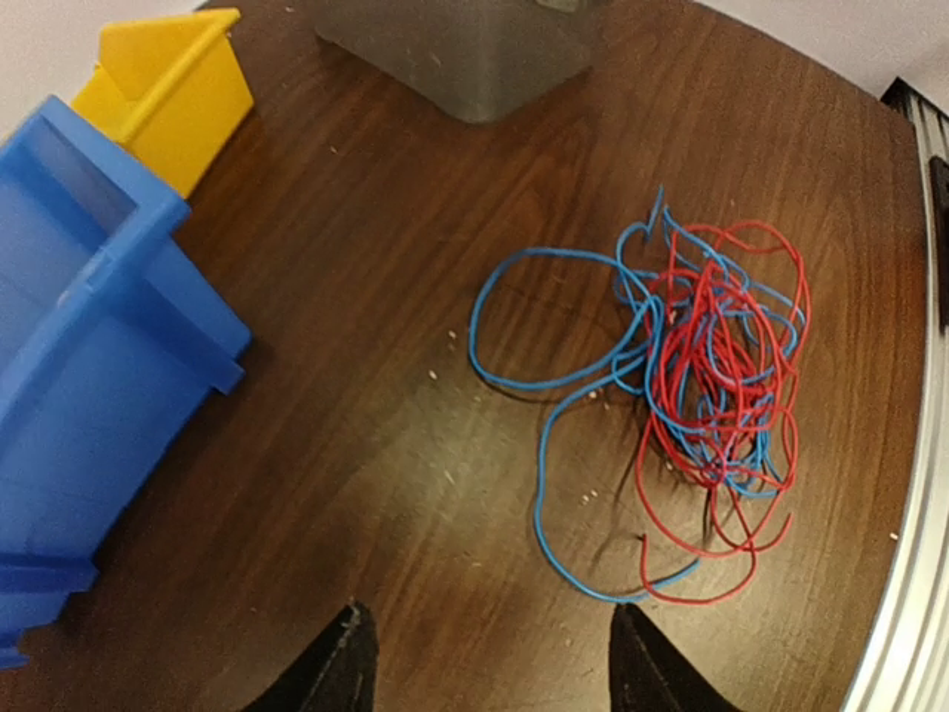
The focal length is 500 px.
### Which side of the photo is the blue plastic bin near (116, 334) on, left or right?
Left.

### If you pull the yellow bin near (166, 92) toward the centre of the photo, on which side of it are you, right or left?
Right.

